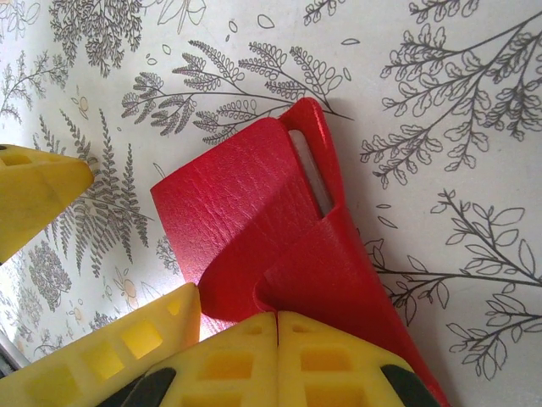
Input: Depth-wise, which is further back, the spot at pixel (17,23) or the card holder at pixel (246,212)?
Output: I think the spot at pixel (17,23).
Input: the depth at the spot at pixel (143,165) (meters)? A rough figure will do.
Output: About 0.15 m.
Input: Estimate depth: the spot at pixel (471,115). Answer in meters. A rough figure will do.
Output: Looks like 0.07 m.
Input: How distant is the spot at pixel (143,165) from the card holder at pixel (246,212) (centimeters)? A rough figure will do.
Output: ~7 cm
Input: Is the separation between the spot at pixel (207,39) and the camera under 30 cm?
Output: yes
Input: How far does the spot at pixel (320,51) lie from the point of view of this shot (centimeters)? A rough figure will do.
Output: It's about 9 cm away.
